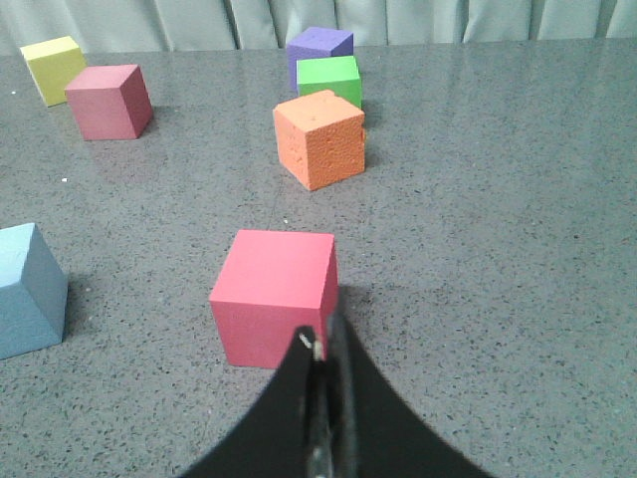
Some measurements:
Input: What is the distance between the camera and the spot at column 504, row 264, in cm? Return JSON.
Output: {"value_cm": 35.5}
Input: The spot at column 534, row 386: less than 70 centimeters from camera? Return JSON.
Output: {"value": true}
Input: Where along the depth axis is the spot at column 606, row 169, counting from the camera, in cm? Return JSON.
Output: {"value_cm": 43.6}
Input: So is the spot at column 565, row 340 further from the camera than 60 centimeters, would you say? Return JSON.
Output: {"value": false}
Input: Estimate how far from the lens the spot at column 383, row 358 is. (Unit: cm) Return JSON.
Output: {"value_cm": 30.0}
